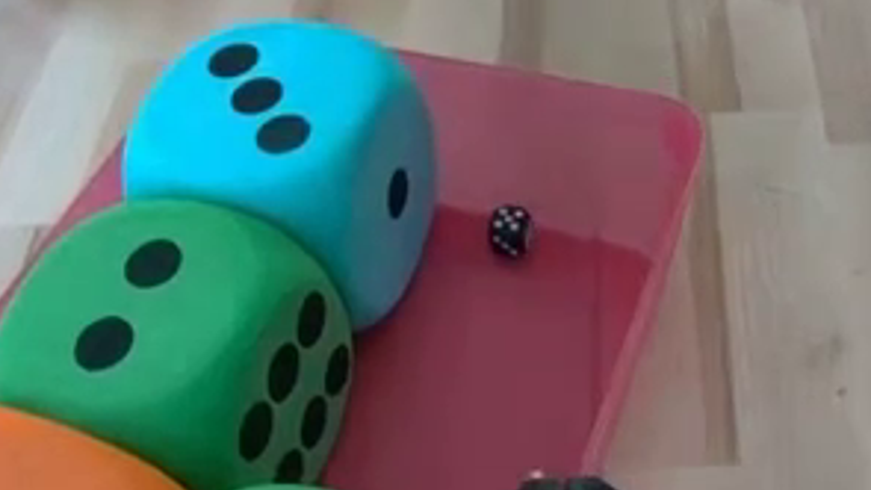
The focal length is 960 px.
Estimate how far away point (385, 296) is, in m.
0.328
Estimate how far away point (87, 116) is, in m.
0.429
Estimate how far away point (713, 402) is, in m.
0.314
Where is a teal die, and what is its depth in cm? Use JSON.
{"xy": [281, 134], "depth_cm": 28.9}
